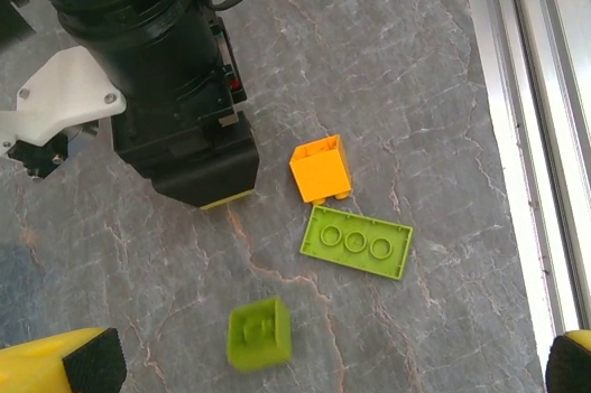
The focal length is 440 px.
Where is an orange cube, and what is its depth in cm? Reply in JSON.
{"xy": [321, 169], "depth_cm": 27.4}
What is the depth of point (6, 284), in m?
0.339
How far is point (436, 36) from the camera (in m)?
0.308
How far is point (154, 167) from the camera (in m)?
0.232
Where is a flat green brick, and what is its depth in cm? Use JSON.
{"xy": [357, 242], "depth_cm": 27.0}
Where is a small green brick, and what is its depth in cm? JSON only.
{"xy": [258, 333], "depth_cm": 25.4}
